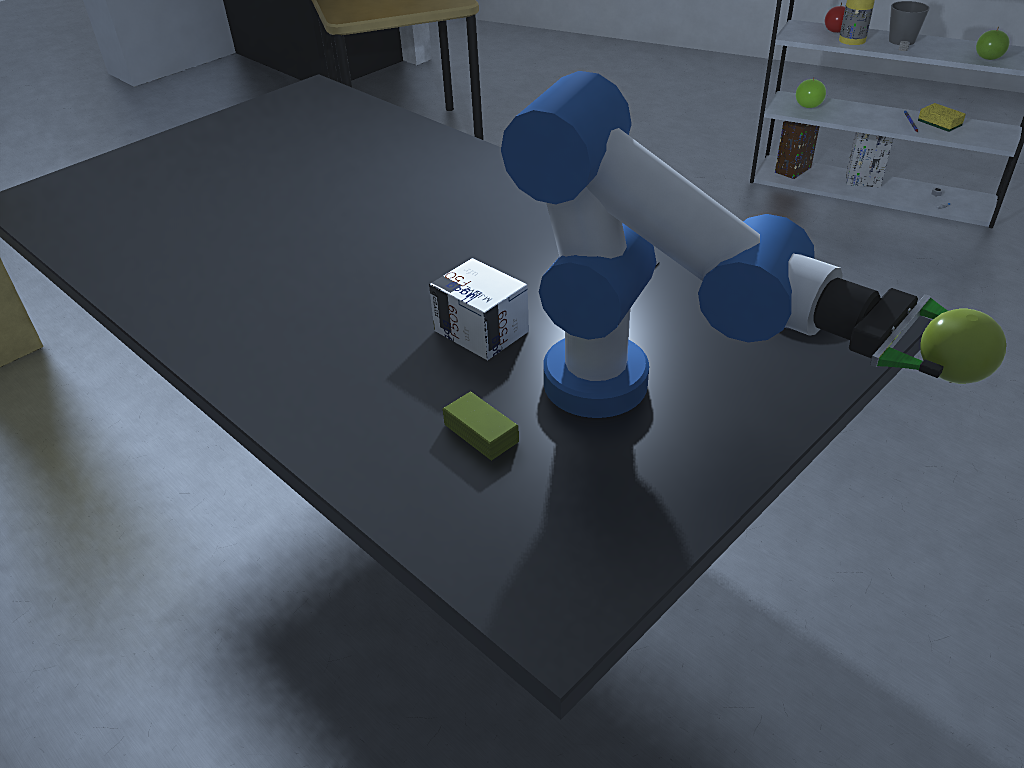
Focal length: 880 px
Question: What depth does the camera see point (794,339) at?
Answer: 103.1 centimetres

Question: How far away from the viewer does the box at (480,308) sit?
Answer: 98.4 centimetres

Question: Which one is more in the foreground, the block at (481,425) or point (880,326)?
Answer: point (880,326)

